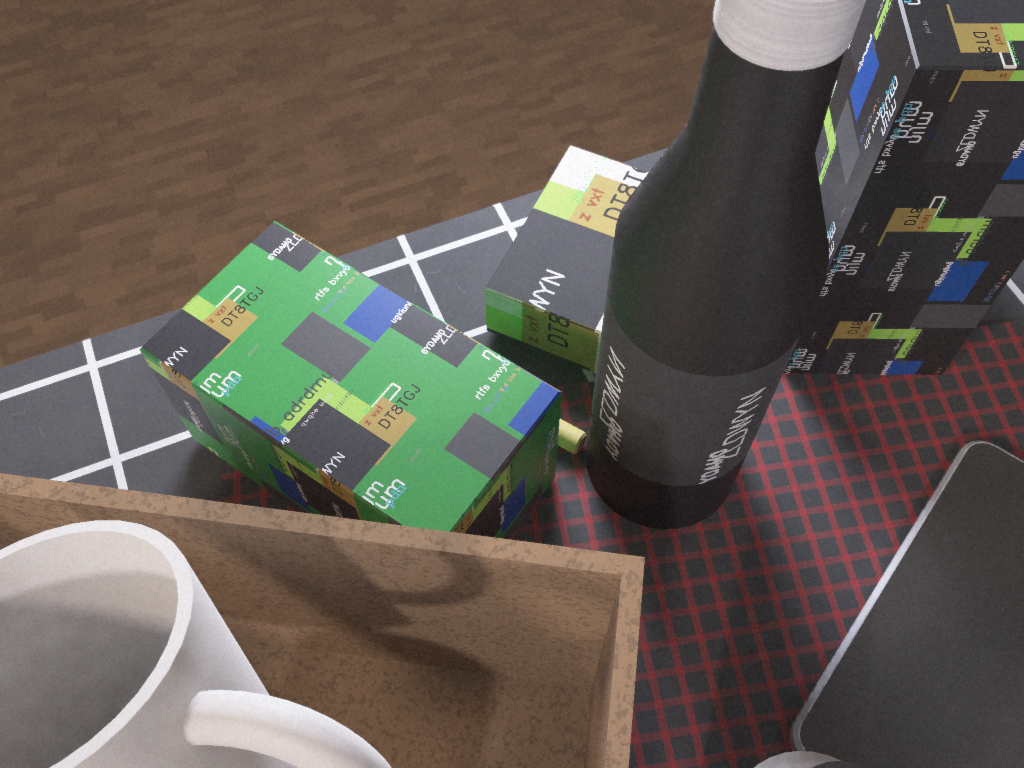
is the bottle at (717, 265) closer than 0.4 m to the camera
Write 1 for yes and 0 for no.
Answer:
1
Given the spot at pixel (995, 459) and the box at (355, 396), return the one farther from the camera. Use a full sentence.
Answer:
Between the spot at pixel (995, 459) and the box at (355, 396), the greater distance from the camera belongs to the spot at pixel (995, 459).
If I drew a straight line from the bottle at (717, 265) to the box at (355, 396), how long would it be? Use a full sentence.
Answer:
The box at (355, 396) lies at a distance from the bottle at (717, 265) of about 0.138 m.
How far is the spot at pixel (953, 296) located from the spot at pixel (995, 459)? Use a full sentence.
Answer:
Between the spot at pixel (953, 296) and the spot at pixel (995, 459), the distance is 0.070 m.
How far into the scene is the spot at pixel (314, 82), counting from the camera? Use a full sentence.
Answer:
The depth at the spot at pixel (314, 82) is 1.811 m.
the depth at the spot at pixel (73, 659)? Use a full sentence.
Answer:
The camera is separated from the spot at pixel (73, 659) by 0.238 m.
How far away does the spot at pixel (335, 476) sit from the point where this was shot? Use a full sentence.
Answer:
In this image, the depth of the spot at pixel (335, 476) is roughly 0.322 m.
Depth reading at the spot at pixel (213, 393)? Use a full sentence.
Answer:
The estimated depth of the spot at pixel (213, 393) from the camera is 0.338 m.
